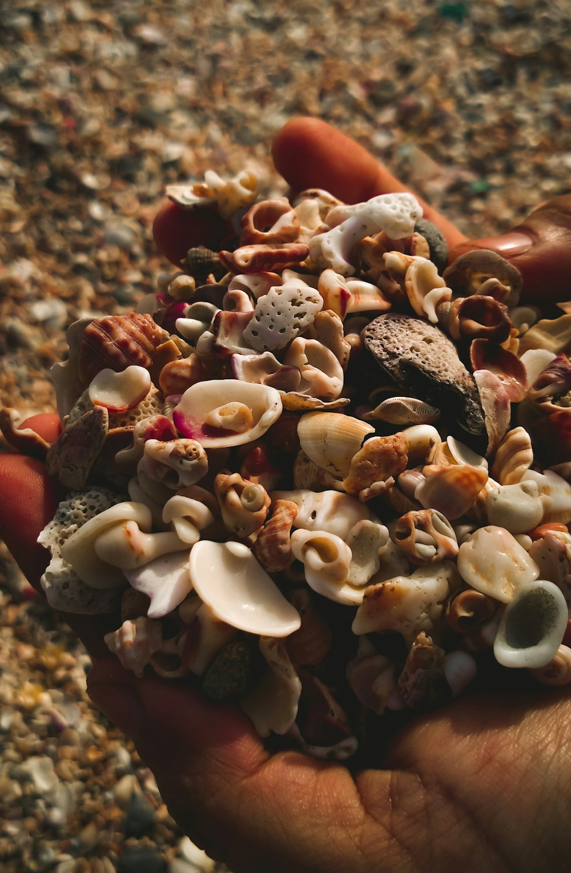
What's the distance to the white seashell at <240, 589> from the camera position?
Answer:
21.1 cm
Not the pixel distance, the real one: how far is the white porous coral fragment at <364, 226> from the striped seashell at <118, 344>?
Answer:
6.7 cm
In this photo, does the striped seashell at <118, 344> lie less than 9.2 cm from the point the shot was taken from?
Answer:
no
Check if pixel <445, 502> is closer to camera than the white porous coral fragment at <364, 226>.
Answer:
yes
